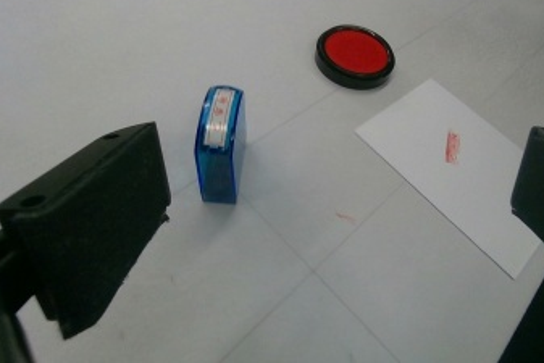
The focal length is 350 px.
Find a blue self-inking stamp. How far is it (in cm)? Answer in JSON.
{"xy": [220, 139], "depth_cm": 17.6}
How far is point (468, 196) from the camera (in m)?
0.25
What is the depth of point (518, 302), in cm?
21.4
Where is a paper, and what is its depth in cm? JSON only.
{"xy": [446, 149], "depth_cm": 27.1}
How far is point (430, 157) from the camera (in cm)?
26.4
